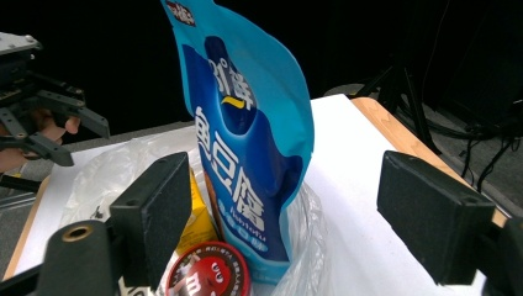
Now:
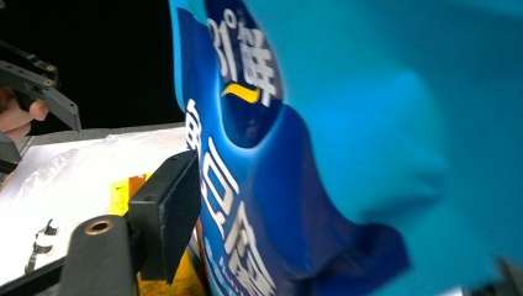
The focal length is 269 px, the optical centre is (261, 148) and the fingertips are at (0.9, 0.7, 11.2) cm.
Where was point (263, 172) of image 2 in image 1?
[251, 146]
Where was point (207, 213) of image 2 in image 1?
[219, 182]
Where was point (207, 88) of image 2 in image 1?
[210, 99]
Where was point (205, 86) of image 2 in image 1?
[208, 98]
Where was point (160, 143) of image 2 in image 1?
[174, 140]
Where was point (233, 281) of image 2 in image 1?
[240, 218]
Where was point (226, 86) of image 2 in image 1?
[223, 98]
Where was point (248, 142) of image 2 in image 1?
[241, 131]
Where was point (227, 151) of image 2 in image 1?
[228, 138]
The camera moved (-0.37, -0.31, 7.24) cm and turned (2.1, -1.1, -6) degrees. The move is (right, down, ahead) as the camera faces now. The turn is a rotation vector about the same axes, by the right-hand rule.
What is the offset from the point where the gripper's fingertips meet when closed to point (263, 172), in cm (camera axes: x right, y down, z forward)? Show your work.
In image 1: (251, 146)
Lens distortion: small, but the parallax is too slight for a reliable depth
Estimated depth ~ 8.6 cm
Right of the camera = (x - centre x) * depth / focal length = (263 - 261) * 8.6 / 269 = 0.1 cm
Down from the camera = (y - centre y) * depth / focal length = (172 - 148) * 8.6 / 269 = 0.8 cm
From the fingertips = (right, down, depth) - fingertips = (0.1, 0.8, 8.6) - (0.9, 0.7, 11.2) = (-0.8, 0.1, -2.6) cm
Would closing now pinch that exact spot? maybe
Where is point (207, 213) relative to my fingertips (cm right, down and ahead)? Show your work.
In image 1: (219, 182)
Lens distortion: small
Without the rotation = (219, 182) rotated by (-2.1, 1.1, 6) degrees = (220, 188)
Shift in y = 188 - 213 = -25 px
Pixels from centre = 188 - 148 = 40 px
Depth = (focal length * move down - pixels from centre * move ahead) / shift = (269 * (-0.31) - 40 * 7.24) / (-25) = (-83.39 - 289.6) / (-25) = -372.99 / (-25) = 14.9 cm
Right of the camera = (x - centre x) * depth / focal length = (207 - 261) * 14.9 / 269 = -3.0 cm
Down from the camera = (y - centre y) * depth / focal length = (213 - 148) * 14.9 / 269 = 3.6 cm
From the fingertips = (right, down, depth) - fingertips = (-3.0, 3.6, 14.9) - (0.9, 0.7, 11.2) = (-3.9, 2.9, 3.7) cm
Would closing now pinch that exact spot? no
